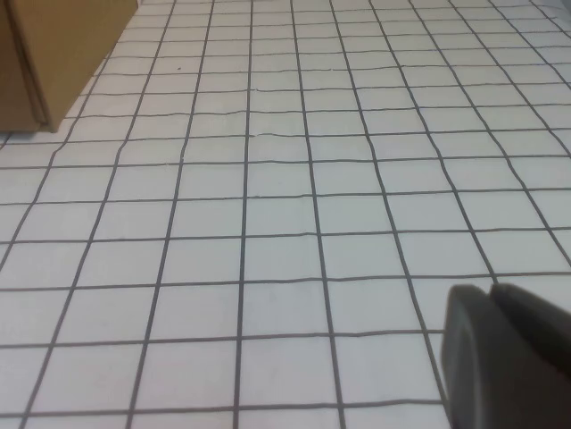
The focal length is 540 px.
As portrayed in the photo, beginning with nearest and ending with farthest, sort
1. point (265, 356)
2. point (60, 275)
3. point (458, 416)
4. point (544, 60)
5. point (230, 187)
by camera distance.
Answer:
point (458, 416) < point (265, 356) < point (60, 275) < point (230, 187) < point (544, 60)

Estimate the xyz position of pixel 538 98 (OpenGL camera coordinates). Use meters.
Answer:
(0.222, 0.104, -0.464)

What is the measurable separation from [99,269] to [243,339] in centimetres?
10.2

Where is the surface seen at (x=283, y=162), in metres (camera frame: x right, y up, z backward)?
(0.004, 0.044, -0.401)

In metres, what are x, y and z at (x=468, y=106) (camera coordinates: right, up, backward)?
(0.160, 0.096, -0.457)

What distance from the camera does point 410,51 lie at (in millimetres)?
547

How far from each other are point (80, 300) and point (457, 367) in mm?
244

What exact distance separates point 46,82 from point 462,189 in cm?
33.0

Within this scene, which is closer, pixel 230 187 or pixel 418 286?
pixel 418 286

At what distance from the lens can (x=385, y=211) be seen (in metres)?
0.353

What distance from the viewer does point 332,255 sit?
324 mm

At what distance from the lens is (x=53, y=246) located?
337 millimetres

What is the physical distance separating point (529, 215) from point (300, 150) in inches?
6.52

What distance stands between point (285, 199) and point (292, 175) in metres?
0.028

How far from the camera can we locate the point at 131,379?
262 mm

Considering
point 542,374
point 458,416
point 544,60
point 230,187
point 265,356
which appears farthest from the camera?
point 544,60

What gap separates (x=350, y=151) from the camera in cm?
40.9

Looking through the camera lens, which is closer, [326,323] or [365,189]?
[326,323]

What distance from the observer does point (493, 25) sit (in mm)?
593

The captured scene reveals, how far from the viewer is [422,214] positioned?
13.78 inches

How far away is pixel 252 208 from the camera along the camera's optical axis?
14.17 inches

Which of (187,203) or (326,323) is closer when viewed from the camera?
(326,323)

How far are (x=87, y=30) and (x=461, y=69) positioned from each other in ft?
1.170
